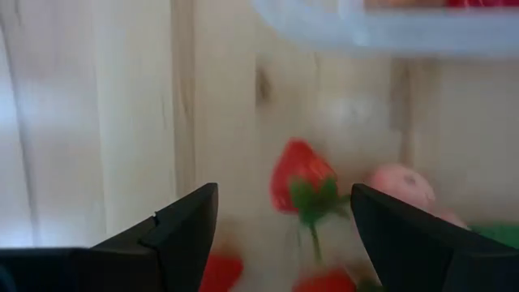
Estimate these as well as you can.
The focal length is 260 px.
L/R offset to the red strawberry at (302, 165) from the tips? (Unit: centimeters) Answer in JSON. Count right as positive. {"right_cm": 1.0}
